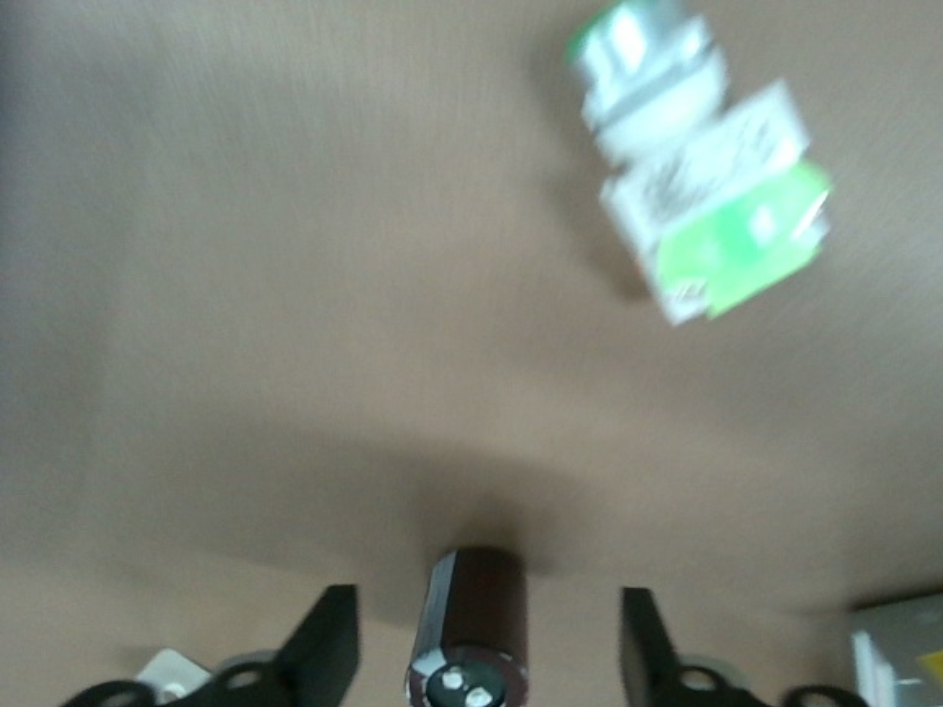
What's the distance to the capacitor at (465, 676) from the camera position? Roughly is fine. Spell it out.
six inches
